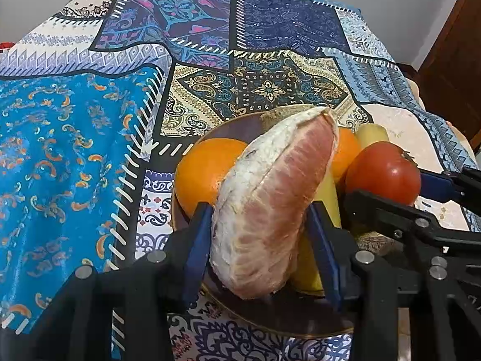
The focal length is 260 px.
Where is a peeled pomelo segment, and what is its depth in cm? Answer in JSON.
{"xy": [266, 193], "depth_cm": 10.5}
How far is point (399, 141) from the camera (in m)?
0.28
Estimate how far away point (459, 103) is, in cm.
150.4
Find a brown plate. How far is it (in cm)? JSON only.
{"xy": [290, 312], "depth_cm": 12.5}
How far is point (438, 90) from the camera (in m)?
1.68
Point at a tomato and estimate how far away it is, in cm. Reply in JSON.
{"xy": [384, 170], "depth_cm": 12.8}
